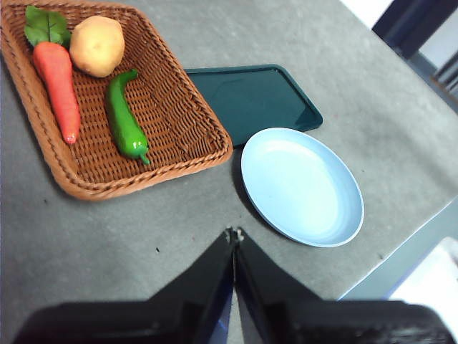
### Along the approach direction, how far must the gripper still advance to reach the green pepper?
0.239 metres

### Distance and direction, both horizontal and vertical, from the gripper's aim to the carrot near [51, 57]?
0.213 metres to the left / 0.064 metres up

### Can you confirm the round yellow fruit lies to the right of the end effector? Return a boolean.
False

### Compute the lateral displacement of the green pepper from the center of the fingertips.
0.116 metres to the left

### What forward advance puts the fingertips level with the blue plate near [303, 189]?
0.334 metres

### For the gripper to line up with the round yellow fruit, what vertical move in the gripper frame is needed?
0.085 metres up

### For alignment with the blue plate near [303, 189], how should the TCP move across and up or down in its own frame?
0.103 metres to the right / 0.123 metres down

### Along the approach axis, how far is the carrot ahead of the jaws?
0.290 metres

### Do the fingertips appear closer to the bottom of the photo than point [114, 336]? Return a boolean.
False

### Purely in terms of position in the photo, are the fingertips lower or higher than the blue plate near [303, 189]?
Lower

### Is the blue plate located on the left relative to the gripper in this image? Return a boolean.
False

